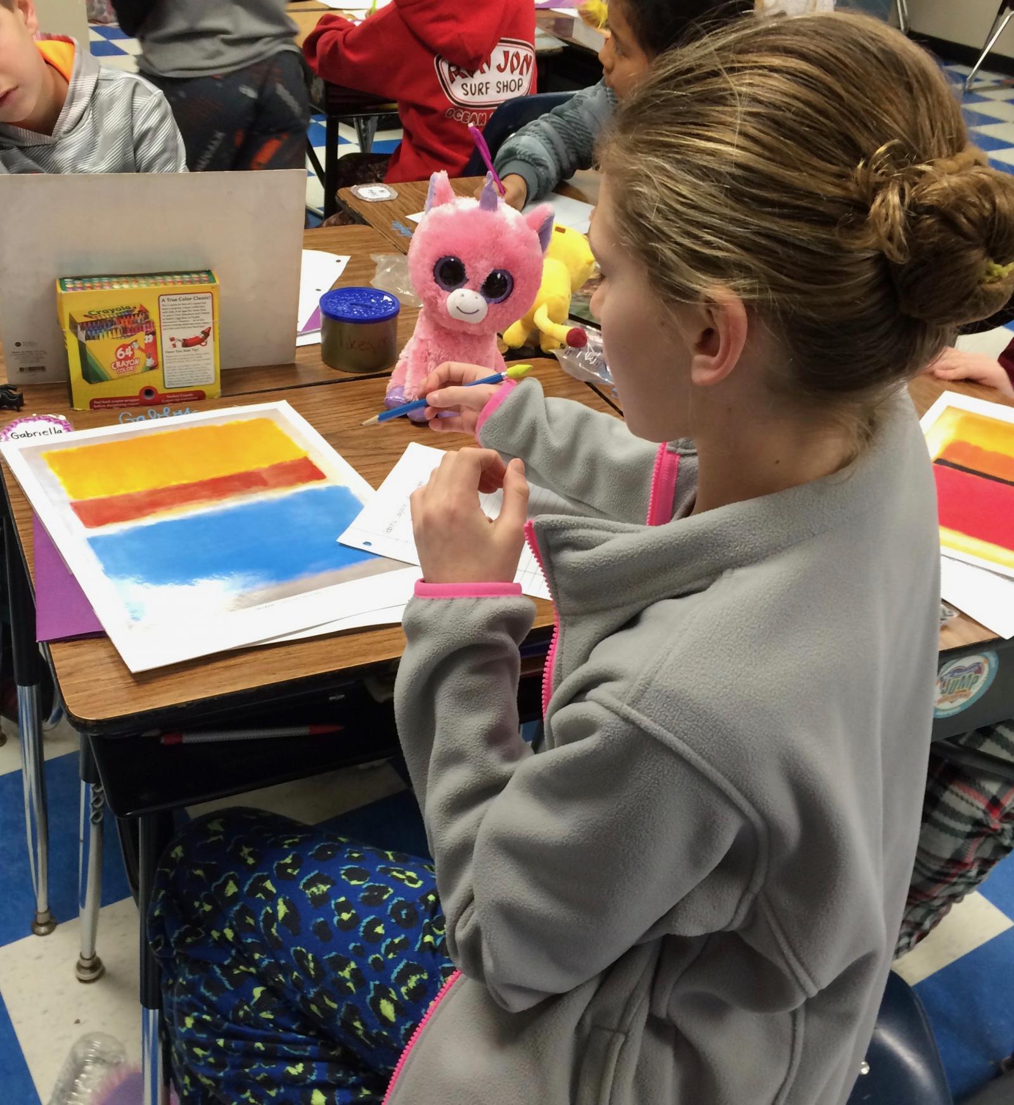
Query: Check which of the spot at [413, 710] and the blue pencil is farther from the camera. Use a full sentence.
Result: Ranking the spot at [413, 710] and the blue pencil by depth, the farther comes out as the blue pencil.
Query: how far away is the pink unicorn plush toy seen at [468, 281] from the camera in this shot
Roughly is fine. Use a full sentence.
Result: The pink unicorn plush toy seen at [468, 281] lies at roughly 1.24 meters from the camera.
Query: Which is the far one, the spot at [35, 359] or the spot at [812, 794]? Use a full sentence.
Result: In this photo, of the spot at [35, 359] and the spot at [812, 794], the more distant one is the spot at [35, 359].
Query: Depth of the spot at [386, 563] from the viewer? Roughly is fine. Use a full sentence.
Result: Looking through the camera, the spot at [386, 563] is about 1.11 meters away.
Query: How far apart are the blue pencil seen at [422, 402] and the pink unicorn plush toy seen at [468, 281] in real space, point to point? Roughly is fine. Use a full sentence.
Result: The vector from the blue pencil seen at [422, 402] to the pink unicorn plush toy seen at [468, 281] has a length of 0.10 meters.
Query: How far is the spot at [812, 794] to the spot at [35, 359]? Roughly is fine. Use a full sentence.
Result: The actual distance between the spot at [812, 794] and the spot at [35, 359] is close to 0.74 meters.
